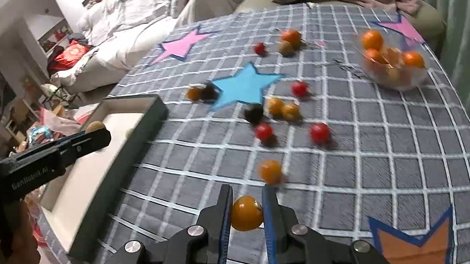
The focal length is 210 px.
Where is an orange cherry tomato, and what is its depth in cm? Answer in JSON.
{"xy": [246, 213], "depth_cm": 10.9}
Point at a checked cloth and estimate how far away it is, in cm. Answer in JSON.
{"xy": [386, 165], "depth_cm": 18.0}
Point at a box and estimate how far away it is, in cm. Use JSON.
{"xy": [129, 141], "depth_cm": 26.9}
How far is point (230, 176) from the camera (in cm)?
22.4
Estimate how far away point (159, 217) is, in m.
0.213
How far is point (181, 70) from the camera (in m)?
0.418
